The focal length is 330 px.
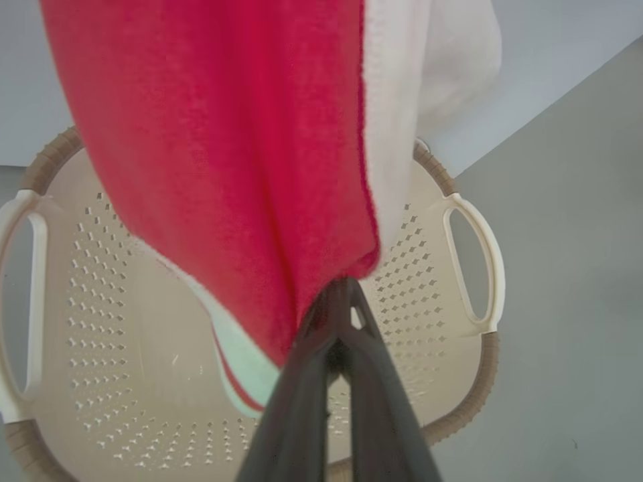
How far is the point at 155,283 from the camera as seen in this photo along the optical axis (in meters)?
0.29

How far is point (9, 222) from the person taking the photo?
0.17m

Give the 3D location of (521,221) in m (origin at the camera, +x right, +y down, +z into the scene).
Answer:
(0.314, -0.030, 0.497)

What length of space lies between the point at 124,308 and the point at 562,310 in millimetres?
550

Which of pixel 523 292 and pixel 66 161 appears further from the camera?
pixel 523 292

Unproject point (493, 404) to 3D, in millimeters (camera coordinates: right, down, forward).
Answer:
(211, 200, 392)

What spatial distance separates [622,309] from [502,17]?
54.9cm

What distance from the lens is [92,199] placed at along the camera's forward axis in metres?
0.23

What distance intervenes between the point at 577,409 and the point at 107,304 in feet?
1.84

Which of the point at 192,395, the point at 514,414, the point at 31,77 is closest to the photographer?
the point at 31,77

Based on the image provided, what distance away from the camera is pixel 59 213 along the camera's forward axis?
215 mm

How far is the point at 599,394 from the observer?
0.44 metres

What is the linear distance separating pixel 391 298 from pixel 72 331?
10.38 inches

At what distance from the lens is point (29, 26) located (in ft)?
0.55

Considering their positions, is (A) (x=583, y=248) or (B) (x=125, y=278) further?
(A) (x=583, y=248)

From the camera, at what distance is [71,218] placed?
0.22 meters

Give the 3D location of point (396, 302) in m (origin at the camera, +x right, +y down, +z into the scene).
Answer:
(0.075, 0.062, 0.330)

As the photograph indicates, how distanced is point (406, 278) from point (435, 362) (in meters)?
0.08

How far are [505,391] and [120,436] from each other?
16.16 inches

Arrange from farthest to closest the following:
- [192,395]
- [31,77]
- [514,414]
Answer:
[514,414] > [192,395] > [31,77]

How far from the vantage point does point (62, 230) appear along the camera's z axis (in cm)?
21.8

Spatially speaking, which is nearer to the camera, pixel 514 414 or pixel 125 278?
pixel 125 278

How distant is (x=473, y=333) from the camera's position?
25.3 centimetres
